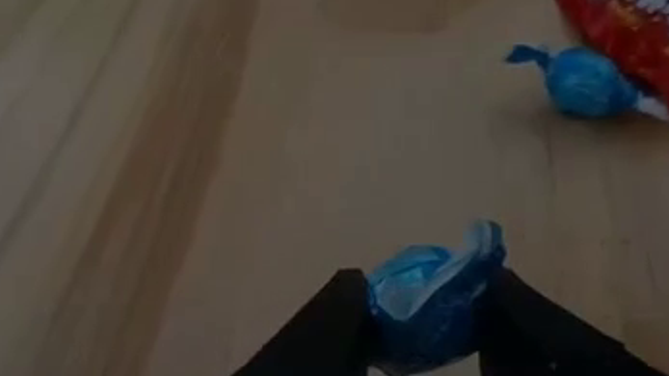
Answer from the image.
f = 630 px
Q: Estimate the camera's range to pixel (619, 197).
[A] 8.2 centimeters
[B] 4.0 centimeters
[C] 16.7 centimeters
[D] 2.0 centimeters
A: C
Q: nearer the camera? pixel (187, 49) or pixel (535, 51)
[A] pixel (187, 49)
[B] pixel (535, 51)
A: B
Q: Need depth of pixel (455, 145) from the camera.
[A] 37.4 centimeters
[B] 18.3 centimeters
[C] 26.1 centimeters
[D] 53.4 centimeters
A: B
Q: How far back from the lens is pixel (126, 124)?
[A] 37.4 centimeters
[B] 133.8 centimeters
[C] 70.7 centimeters
[D] 19.7 centimeters
A: D
